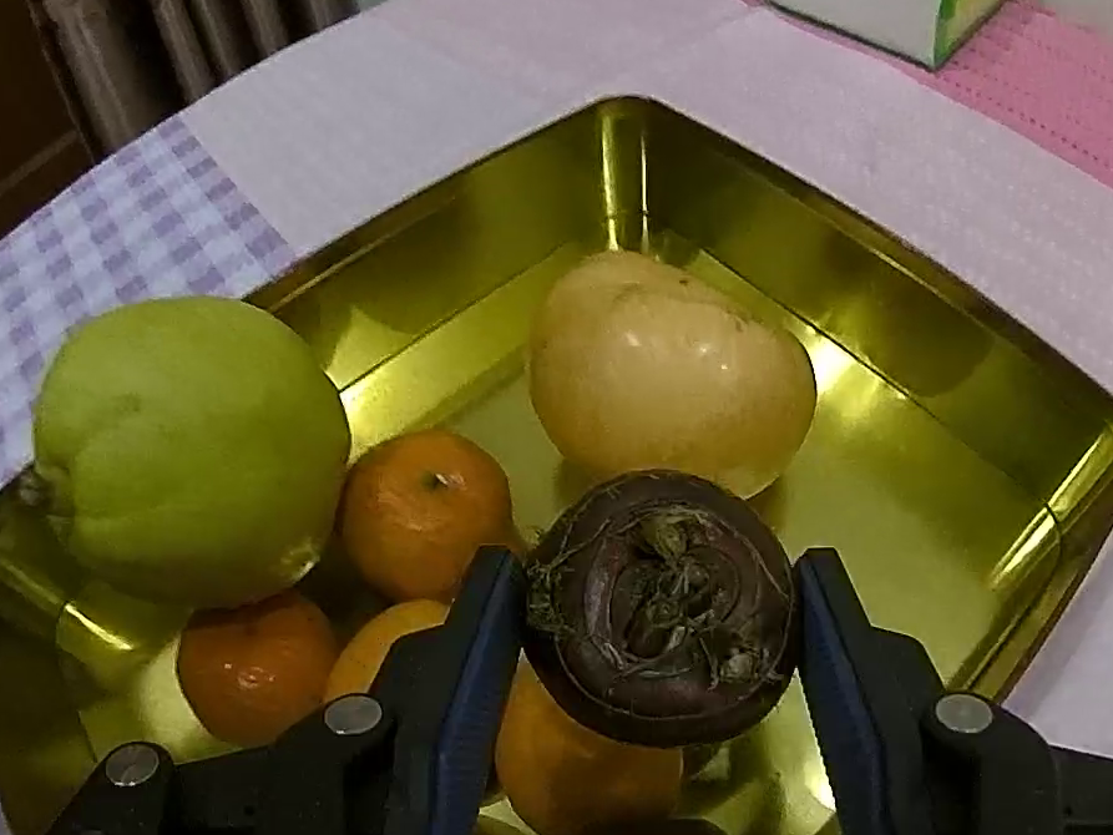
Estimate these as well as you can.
Which one is more distant from the lens: the gold tray or the dark brown round fruit at pixel (662, 603)?
The gold tray

What would you say the width of the dark brown round fruit at pixel (662, 603) is?
About 3.7 centimeters

distance from the gold tray at pixel (967, 474) to the orange at pixel (426, 496)?
About 13.6 centimeters

What distance separates the orange at pixel (426, 496) from the camera?
About 15.5 centimeters

